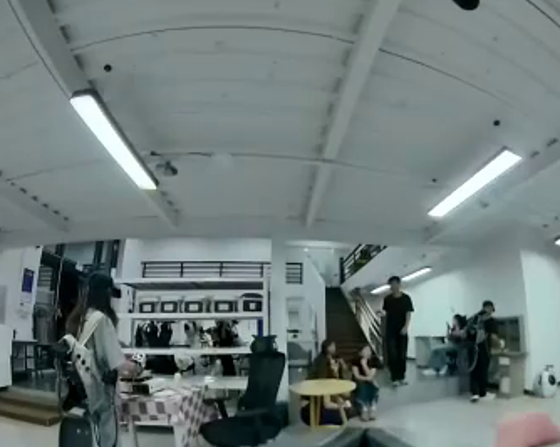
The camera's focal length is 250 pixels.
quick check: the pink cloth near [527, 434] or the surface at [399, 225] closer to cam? the pink cloth near [527, 434]
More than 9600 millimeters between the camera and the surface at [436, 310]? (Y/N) N
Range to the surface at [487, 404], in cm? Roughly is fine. 207 centimeters
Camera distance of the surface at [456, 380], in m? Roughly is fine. 2.91 meters
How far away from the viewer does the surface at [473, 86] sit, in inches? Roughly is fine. 60 inches
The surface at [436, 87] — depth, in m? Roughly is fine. 1.65 meters
